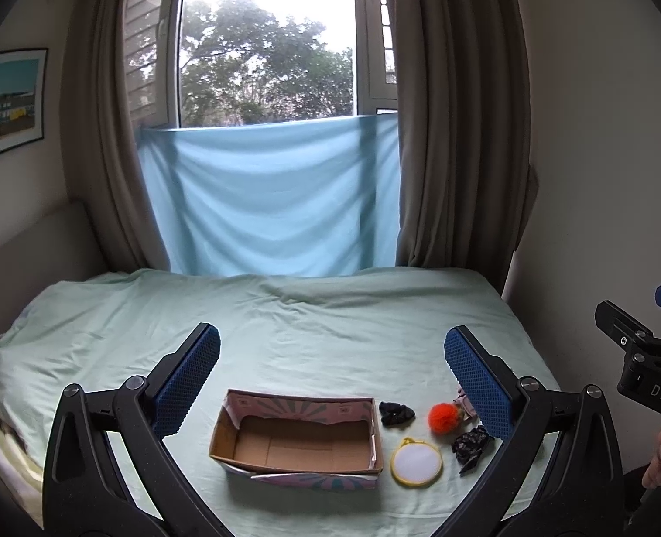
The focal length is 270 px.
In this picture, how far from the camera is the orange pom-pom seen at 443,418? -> Approximately 470 millimeters.
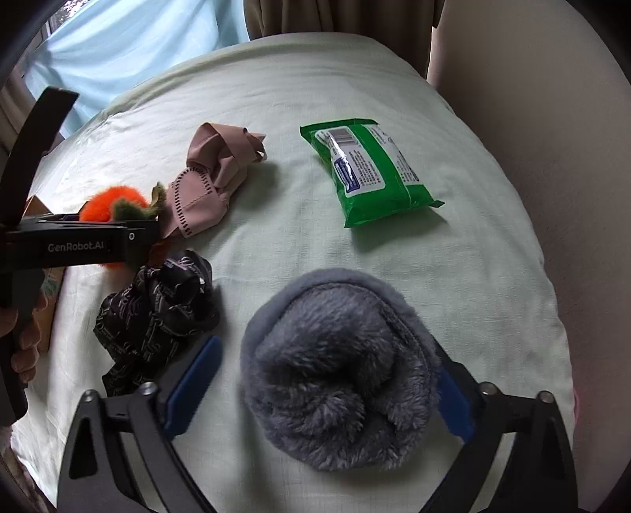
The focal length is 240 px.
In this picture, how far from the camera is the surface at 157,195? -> Approximately 161 millimeters.
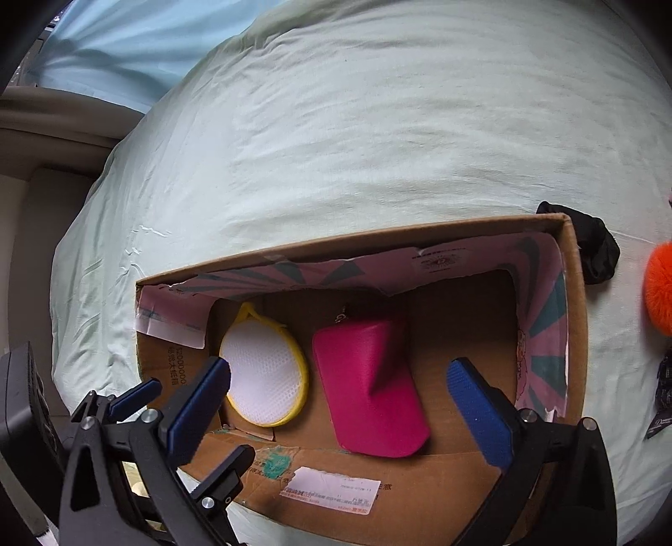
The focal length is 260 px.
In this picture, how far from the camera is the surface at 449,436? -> Approximately 162 millimeters.
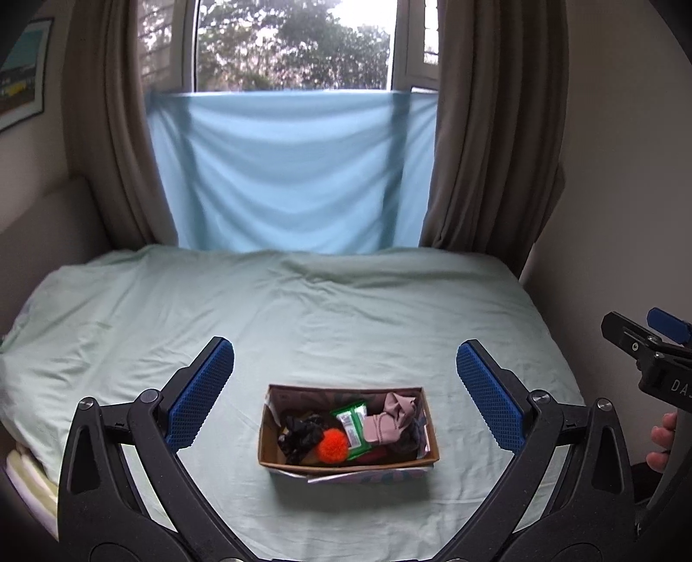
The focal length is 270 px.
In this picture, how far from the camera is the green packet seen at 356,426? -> Approximately 436 millimeters.
